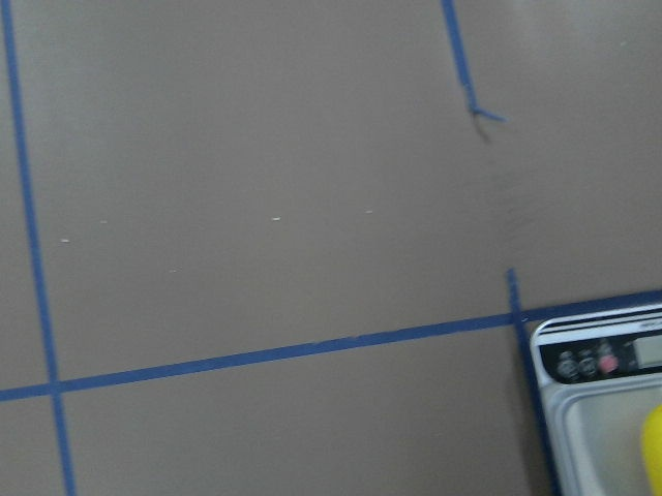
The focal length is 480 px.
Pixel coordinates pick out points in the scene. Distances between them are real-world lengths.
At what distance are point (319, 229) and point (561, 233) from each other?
0.648 ft

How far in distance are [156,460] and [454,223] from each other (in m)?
0.321

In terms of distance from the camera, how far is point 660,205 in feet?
1.256

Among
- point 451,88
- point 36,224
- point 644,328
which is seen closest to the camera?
point 644,328

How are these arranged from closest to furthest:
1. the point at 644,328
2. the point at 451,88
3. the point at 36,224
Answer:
the point at 644,328 → the point at 451,88 → the point at 36,224

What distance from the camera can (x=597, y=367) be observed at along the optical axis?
0.358 m

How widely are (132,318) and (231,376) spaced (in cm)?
10.1

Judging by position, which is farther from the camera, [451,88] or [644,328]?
[451,88]

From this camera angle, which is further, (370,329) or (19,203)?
(19,203)

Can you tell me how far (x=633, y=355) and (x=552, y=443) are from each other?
0.091 meters

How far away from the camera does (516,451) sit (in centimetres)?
37.9

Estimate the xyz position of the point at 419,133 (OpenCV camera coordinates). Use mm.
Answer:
(75, -98, 405)

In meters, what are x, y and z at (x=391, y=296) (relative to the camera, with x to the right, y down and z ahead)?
(0.050, 0.038, 0.398)

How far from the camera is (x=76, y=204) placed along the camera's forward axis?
0.430m

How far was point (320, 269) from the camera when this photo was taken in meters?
0.406

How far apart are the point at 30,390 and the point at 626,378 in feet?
1.607

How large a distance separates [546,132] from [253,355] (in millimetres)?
306

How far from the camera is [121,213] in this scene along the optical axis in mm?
425

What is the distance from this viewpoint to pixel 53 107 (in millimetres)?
438

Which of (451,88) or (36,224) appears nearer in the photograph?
(451,88)

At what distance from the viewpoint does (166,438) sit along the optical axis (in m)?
0.409

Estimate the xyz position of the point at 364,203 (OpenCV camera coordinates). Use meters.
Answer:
(0.028, -0.040, 0.405)

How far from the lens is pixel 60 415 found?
418 mm
